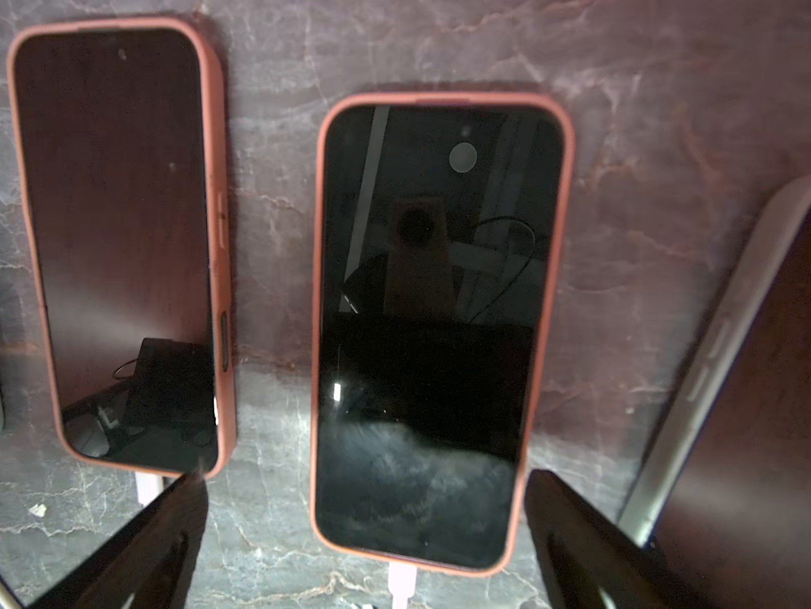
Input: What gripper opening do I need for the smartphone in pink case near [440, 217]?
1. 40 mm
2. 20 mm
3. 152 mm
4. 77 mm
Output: 4
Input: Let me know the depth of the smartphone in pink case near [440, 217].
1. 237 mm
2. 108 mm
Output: 2
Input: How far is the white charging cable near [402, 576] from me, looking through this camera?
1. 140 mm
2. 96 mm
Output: 1
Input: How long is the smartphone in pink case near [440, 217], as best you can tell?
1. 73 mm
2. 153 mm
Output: 2
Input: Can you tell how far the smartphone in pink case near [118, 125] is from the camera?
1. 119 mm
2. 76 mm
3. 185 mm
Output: 1
